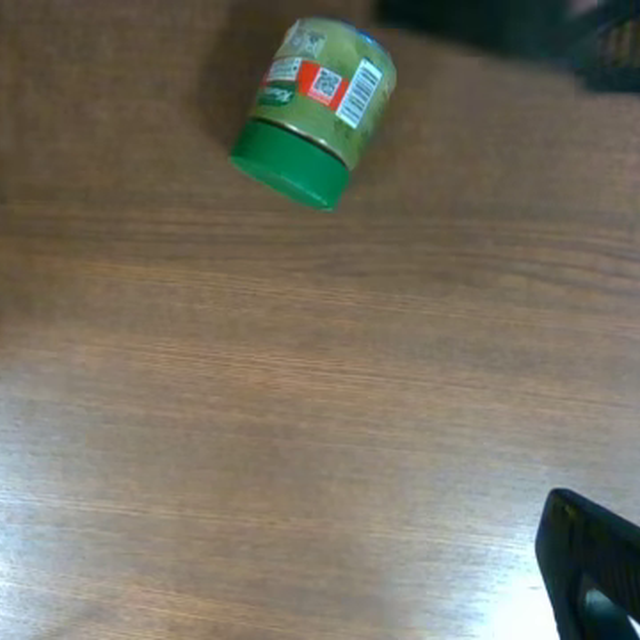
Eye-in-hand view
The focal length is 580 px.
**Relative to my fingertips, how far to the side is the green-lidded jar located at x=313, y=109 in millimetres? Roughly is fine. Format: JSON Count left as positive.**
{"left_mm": -28}

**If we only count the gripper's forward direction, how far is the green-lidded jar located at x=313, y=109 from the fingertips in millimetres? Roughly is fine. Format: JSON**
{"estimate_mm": 241}

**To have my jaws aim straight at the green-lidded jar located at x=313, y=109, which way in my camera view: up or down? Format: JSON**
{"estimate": "up"}

